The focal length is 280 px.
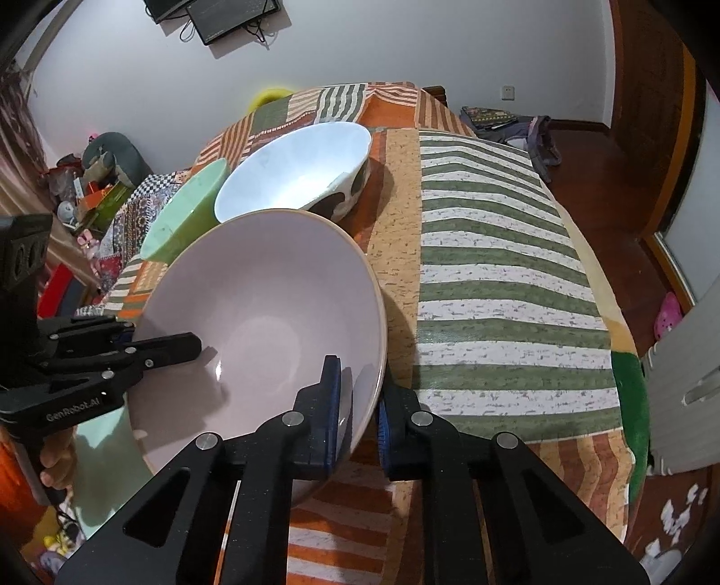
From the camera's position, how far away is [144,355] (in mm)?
121

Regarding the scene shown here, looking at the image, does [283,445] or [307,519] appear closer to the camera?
[283,445]

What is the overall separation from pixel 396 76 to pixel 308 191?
1.301 metres

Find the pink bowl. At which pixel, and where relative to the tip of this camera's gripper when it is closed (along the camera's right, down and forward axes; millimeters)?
(269,324), offset (-53, -21, 40)

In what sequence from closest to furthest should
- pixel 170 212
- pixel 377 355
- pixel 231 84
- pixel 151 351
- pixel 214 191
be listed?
pixel 377 355, pixel 151 351, pixel 214 191, pixel 170 212, pixel 231 84

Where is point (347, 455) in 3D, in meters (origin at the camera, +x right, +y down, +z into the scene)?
(-0.002, 0.052, 0.082)

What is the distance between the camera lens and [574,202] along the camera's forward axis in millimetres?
883

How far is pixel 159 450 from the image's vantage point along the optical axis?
107mm

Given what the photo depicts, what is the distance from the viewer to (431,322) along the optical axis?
0.139m

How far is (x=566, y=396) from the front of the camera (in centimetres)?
10.4

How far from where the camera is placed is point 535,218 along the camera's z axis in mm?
174

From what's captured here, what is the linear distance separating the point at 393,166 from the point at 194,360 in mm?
224

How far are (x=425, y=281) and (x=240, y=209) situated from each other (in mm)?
176

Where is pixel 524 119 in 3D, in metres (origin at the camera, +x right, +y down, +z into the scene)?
(0.785, -0.815, 0.888)

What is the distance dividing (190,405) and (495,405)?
0.559ft

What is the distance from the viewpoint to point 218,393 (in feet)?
0.509

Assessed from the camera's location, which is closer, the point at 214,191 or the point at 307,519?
the point at 307,519

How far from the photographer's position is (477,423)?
0.107 metres
